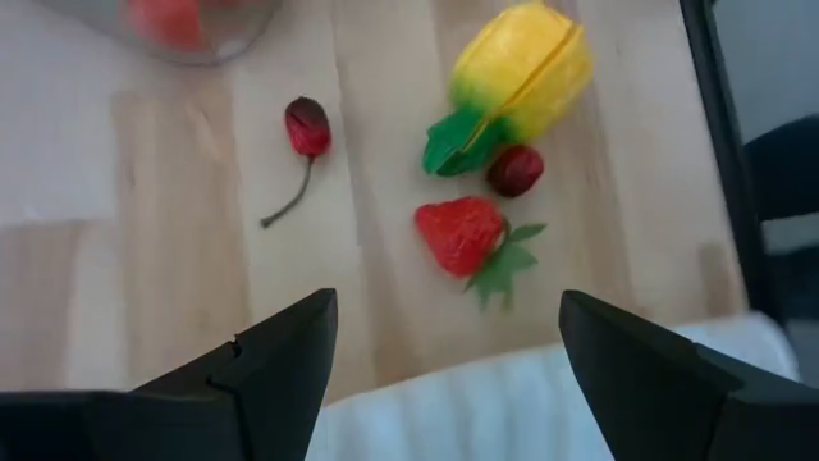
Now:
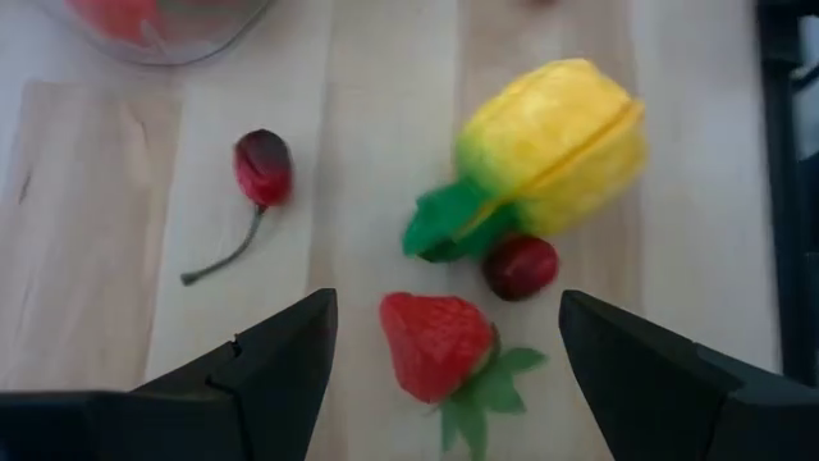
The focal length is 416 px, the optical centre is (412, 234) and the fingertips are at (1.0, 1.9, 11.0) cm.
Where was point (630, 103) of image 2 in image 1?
[573, 25]
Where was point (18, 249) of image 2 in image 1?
[135, 224]
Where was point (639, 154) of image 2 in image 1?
[587, 61]
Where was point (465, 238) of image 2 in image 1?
[470, 149]
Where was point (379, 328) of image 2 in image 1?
[416, 233]
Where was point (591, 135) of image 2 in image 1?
[550, 52]
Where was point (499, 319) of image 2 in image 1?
[506, 210]
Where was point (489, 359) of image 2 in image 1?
[504, 238]
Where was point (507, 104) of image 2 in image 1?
[483, 42]
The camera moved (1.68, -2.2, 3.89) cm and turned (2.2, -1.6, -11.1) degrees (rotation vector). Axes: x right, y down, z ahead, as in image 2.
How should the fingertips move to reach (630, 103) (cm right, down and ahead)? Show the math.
Same point in image 1: (573, 25)
Lens distortion: small
With the camera's turn undone = (573, 25) rotated by (-2.2, 1.6, 11.1) degrees = (619, 78)
Parallax in y = 78 - 103 = -25 px
Pixels from centre = 78 - 234 = -156 px
Depth = (focal length * move down - pixels from centre * move ahead) / parallax = (416 * (-2.2) - (-156) * 3.89) / (-25) = (-915.2 - (-606.84)) / (-25) = -308.36 / (-25) = 12.3 cm
Right of the camera = (x - centre x) * depth / focal length = (630 - 412) * 12.3 / 416 = 6.4 cm
Down from the camera = (y - centre y) * depth / focal length = (103 - 234) * 12.3 / 416 = -3.9 cm
From the fingertips = (right, down, depth) - fingertips = (6.4, -3.9, 12.3) - (1.0, 1.9, 11.0) = (5.4, -5.8, 1.3) cm
Would closing now pinch that exact spot? no
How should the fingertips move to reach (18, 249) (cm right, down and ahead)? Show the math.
Same point in image 1: (135, 224)
Lens distortion: small
With the camera's turn undone = (135, 224) rotated by (-2.2, 1.6, 11.1) degrees = (157, 189)
Parallax in x = 157 - 18 = 139 px
Pixels from centre = 157 - 412 = -255 px
Depth = (focal length * move right - pixels from centre * move ahead) / parallax = (416 * 1.68 - (-255) * 3.89) / 139 = (698.88 - (-991.95)) / 139 = 1690.83 / 139 = 12.2 cm
Right of the camera ≈ -11.7 cm
Down from the camera ≈ 0.4 cm
From the fingertips = (right, down, depth) - fingertips = (-11.7, 0.4, 12.2) - (1.0, 1.9, 11.0) = (-12.7, -1.5, 1.2) cm
Would closing now pinch that exact spot? no
